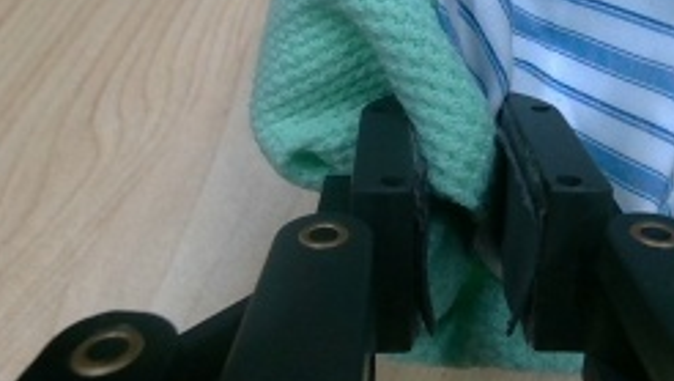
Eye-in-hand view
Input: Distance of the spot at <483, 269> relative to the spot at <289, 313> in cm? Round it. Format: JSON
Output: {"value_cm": 6}
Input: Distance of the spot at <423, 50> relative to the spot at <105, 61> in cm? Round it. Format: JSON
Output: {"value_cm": 13}
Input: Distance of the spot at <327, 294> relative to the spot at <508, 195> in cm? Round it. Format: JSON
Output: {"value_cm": 4}
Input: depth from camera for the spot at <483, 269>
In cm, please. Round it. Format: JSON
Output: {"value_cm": 11}
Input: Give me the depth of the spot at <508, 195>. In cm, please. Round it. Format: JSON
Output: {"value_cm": 9}
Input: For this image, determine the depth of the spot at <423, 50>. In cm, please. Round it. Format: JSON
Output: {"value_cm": 9}
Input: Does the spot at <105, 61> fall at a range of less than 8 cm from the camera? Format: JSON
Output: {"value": false}
